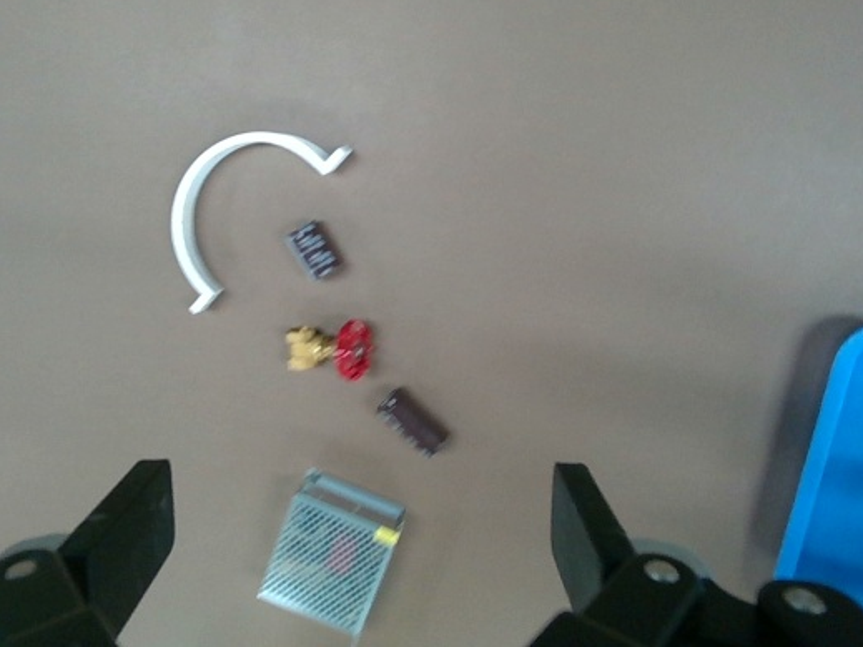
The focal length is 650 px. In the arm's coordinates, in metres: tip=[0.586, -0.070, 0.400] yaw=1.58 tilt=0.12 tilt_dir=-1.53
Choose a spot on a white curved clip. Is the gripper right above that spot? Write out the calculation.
White curved clip: pixel (325, 163)
Going straight down, the gripper lands at: (448, 282)
Gap right in the picture: about -0.101 m
Gap up in the picture: about 0.105 m
Picture right, in the arm's axes = (cos(yaw), sin(yaw)) = (cos(1.58), sin(1.58)) = (-0.009, 1.000)
Picture up, in the arm's axes = (-sin(yaw), cos(yaw)) = (-1.000, -0.009)
Move = gap right * picture right + gap up * picture up = -0.101 * (-0.009, 1.000) + 0.105 * (-1.000, -0.009) = (-0.104, -0.102) m
Goal = tip + move = (0.586, -0.070) + (-0.104, -0.102) = (0.482, -0.172) m
Length of the move = sqrt((-0.104)^2 + (-0.102)^2) = 0.146 m
Lined up (within 0.02 m)? 0.146 >= 0.02, so no
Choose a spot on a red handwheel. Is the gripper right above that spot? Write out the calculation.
Red handwheel: pixel (355, 346)
Going straight down, the gripper lands at: (448, 282)
Gap right in the picture: about -0.076 m
Gap up in the picture: about -0.049 m
Picture right, in the arm's axes = (cos(yaw), sin(yaw)) = (cos(1.58), sin(1.58)) = (-0.009, 1.000)
Picture up, in the arm's axes = (-sin(yaw), cos(yaw)) = (-1.000, -0.009)
Move = gap right * picture right + gap up * picture up = -0.076 * (-0.009, 1.000) + (-0.049) * (-1.000, -0.009) = (0.050, -0.076) m
Goal = tip + move = (0.586, -0.070) + (0.050, -0.076) = (0.636, -0.146) m
Length of the move = sqrt(0.050^2 + (-0.076)^2) = 0.091 m
Lined up (within 0.02 m)? 0.091 >= 0.02, so no
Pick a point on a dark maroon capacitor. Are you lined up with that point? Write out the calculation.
Dark maroon capacitor: pixel (403, 413)
Going straight down, the gripper lands at: (448, 282)
Gap right in the picture: about -0.039 m
Gap up in the picture: about -0.113 m
Picture right, in the arm's axes = (cos(yaw), sin(yaw)) = (cos(1.58), sin(1.58)) = (-0.009, 1.000)
Picture up, in the arm's axes = (-sin(yaw), cos(yaw)) = (-1.000, -0.009)
Move = gap right * picture right + gap up * picture up = -0.039 * (-0.009, 1.000) + (-0.113) * (-1.000, -0.009) = (0.113, -0.038) m
Goal = tip + move = (0.586, -0.070) + (0.113, -0.038) = (0.699, -0.108) m
Length of the move = sqrt(0.113^2 + (-0.038)^2) = 0.119 m
Lined up (within 0.02 m)? 0.119 >= 0.02, so no
